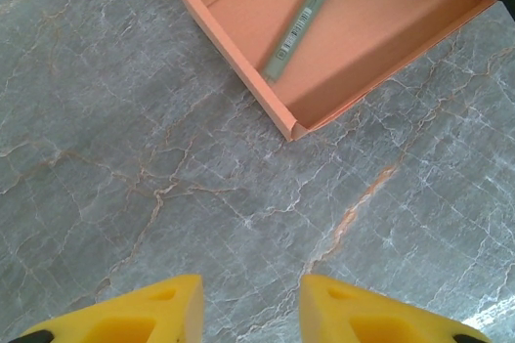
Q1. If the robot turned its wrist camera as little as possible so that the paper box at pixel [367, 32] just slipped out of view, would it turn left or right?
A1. left

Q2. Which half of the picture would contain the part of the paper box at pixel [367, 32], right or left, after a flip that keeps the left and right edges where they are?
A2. right

